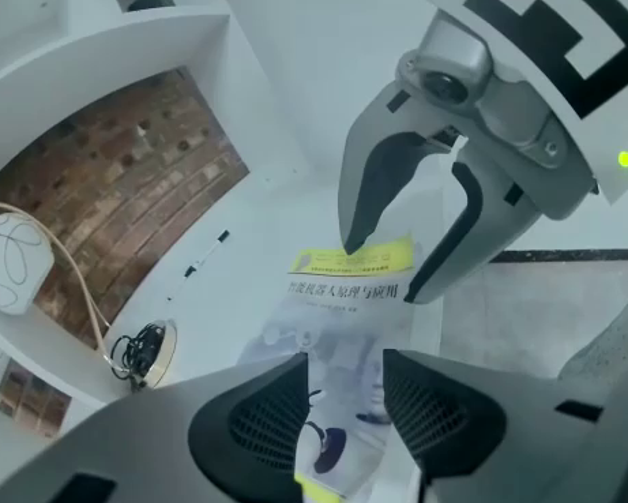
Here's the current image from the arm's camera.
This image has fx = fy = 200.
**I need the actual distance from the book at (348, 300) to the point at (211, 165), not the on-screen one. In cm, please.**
66.4 cm

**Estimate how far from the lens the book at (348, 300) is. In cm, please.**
21.5 cm

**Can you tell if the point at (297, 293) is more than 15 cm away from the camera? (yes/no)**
yes

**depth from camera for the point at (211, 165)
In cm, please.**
63.9 cm

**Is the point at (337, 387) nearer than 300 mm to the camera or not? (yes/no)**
yes

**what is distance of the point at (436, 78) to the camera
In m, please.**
0.073 m

